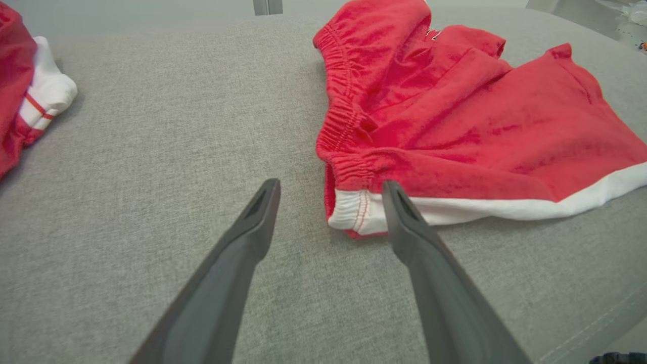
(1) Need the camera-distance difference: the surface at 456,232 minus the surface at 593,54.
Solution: about -17.5 cm
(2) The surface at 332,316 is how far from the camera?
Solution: about 11.7 cm
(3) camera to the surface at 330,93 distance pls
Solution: about 15.1 cm
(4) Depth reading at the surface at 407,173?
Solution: about 11.7 cm
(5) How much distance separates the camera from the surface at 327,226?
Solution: about 14.0 cm
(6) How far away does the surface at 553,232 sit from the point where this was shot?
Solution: about 14.8 cm
